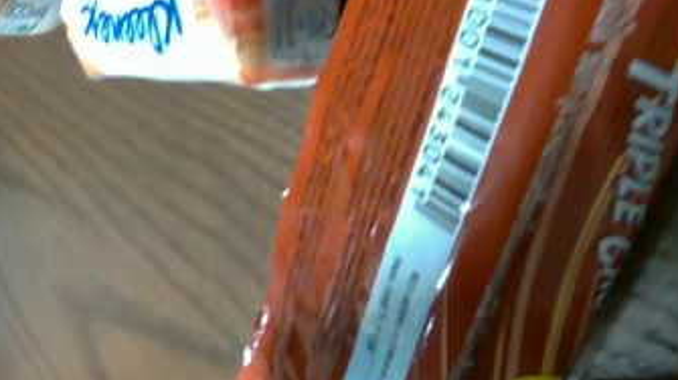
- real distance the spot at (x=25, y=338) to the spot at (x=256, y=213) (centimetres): 17.7
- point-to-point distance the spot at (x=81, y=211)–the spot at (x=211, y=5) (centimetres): 12.8
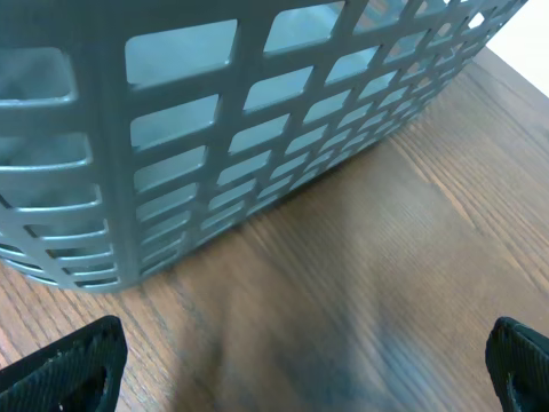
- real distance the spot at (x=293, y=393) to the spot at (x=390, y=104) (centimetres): 18.7
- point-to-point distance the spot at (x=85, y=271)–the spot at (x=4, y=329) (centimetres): 8.5
